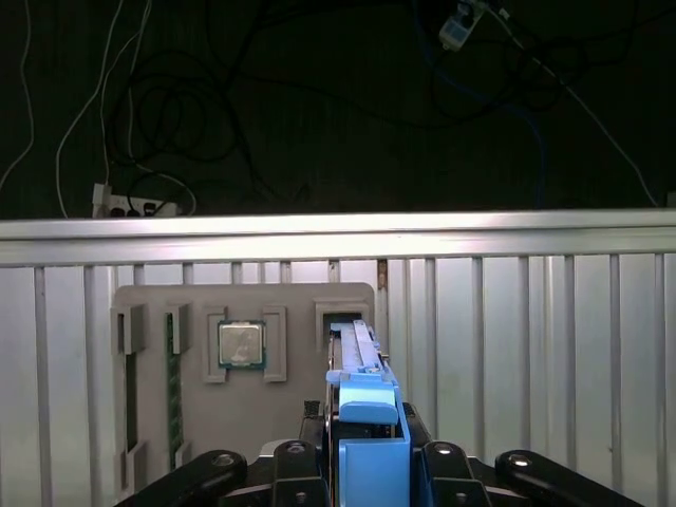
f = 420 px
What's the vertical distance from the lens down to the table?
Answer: 34.6 centimeters
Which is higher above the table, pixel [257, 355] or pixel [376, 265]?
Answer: Pixel [257, 355]
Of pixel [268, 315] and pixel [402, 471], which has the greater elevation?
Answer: Pixel [402, 471]
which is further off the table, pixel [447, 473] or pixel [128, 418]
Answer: Pixel [447, 473]
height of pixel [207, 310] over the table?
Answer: 1.8 centimeters
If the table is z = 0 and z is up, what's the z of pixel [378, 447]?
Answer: 23.1 centimeters
